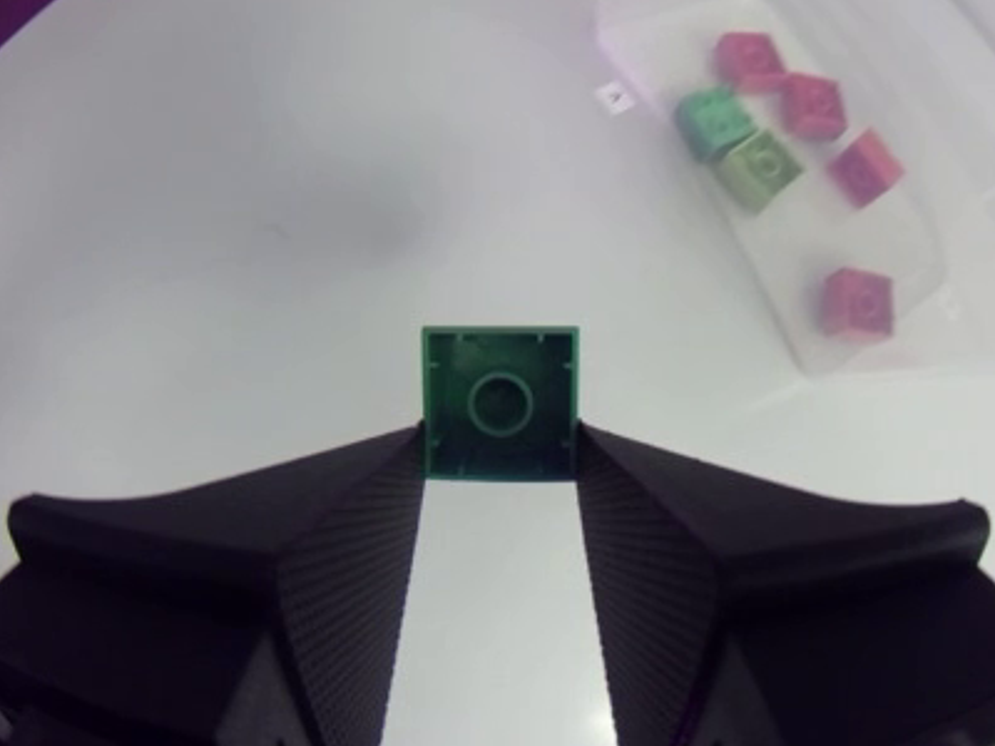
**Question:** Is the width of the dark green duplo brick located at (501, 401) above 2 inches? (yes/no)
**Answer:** no

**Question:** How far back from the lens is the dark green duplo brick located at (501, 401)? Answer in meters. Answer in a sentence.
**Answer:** The z-distance from the camera to the dark green duplo brick located at (501, 401) is 0.107 meters.

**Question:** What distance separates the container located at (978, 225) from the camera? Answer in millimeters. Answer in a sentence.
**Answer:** The distance from the camera to the container located at (978, 225) is 106 millimeters.

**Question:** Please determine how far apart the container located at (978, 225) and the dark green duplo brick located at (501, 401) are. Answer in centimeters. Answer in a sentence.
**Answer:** The straight-line distance between the container located at (978, 225) and the dark green duplo brick located at (501, 401) is 12.6 centimeters.

